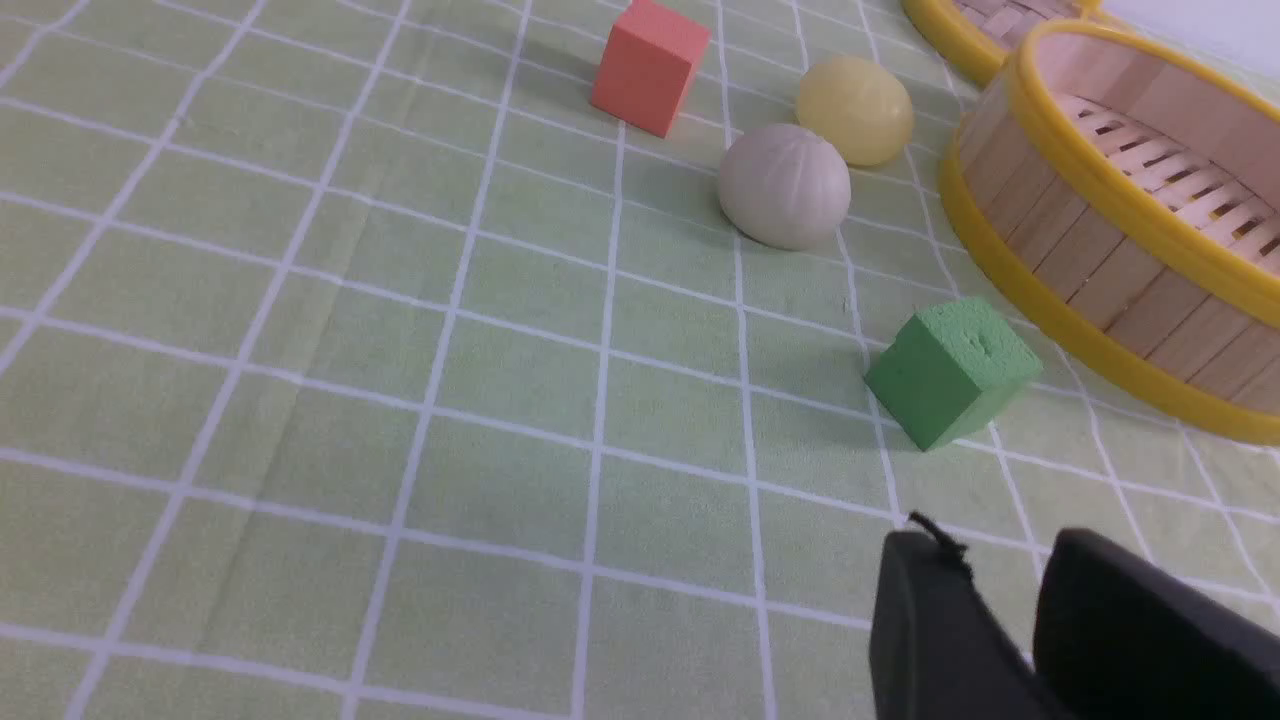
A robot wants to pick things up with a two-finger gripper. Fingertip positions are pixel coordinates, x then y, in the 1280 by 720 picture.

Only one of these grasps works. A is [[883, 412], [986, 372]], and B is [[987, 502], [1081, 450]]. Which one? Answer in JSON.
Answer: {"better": "A", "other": "misses"}

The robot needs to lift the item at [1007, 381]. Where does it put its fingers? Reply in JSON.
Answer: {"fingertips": [[871, 324], [1010, 465]]}

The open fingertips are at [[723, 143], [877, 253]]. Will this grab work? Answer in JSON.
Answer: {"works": true}

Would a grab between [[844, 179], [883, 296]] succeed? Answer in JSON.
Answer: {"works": false, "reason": "misses"}

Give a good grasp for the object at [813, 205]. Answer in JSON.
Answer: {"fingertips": [[676, 189], [869, 234]]}

